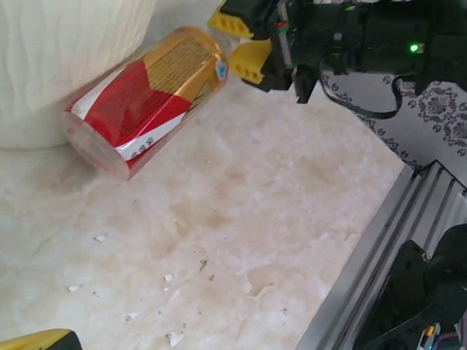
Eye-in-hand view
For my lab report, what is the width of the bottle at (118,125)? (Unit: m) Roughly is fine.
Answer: 0.06 m
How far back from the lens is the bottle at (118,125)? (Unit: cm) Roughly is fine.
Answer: 29 cm
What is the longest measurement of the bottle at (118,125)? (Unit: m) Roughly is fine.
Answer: 0.15 m
